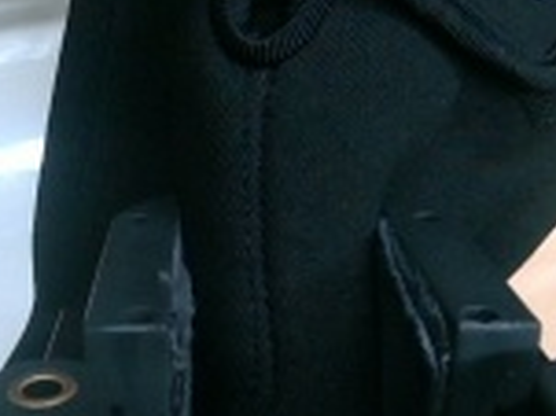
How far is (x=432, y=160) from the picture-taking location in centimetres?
10.6

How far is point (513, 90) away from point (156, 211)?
50 mm

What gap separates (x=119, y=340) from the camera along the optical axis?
0.076 meters

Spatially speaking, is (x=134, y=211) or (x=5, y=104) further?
(x=5, y=104)

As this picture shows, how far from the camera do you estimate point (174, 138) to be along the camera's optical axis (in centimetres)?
9.7

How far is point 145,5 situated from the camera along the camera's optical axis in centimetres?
9.9

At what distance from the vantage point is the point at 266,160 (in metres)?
0.092

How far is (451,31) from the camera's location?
10.1 cm

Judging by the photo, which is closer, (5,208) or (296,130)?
(296,130)

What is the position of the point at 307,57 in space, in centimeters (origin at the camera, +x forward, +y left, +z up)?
(9.4, -0.3, 1.7)

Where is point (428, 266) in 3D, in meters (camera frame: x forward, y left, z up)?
(0.088, -0.016, -0.007)

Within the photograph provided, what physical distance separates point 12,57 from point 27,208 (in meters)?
0.057

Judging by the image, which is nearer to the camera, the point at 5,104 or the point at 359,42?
the point at 359,42

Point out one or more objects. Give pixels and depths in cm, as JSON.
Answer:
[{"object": "glove", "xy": [325, 263], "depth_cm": 9.4}]

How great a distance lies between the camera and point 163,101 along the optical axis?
9.9cm

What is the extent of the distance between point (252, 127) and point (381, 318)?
2.7 centimetres

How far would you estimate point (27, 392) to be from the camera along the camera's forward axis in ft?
0.239
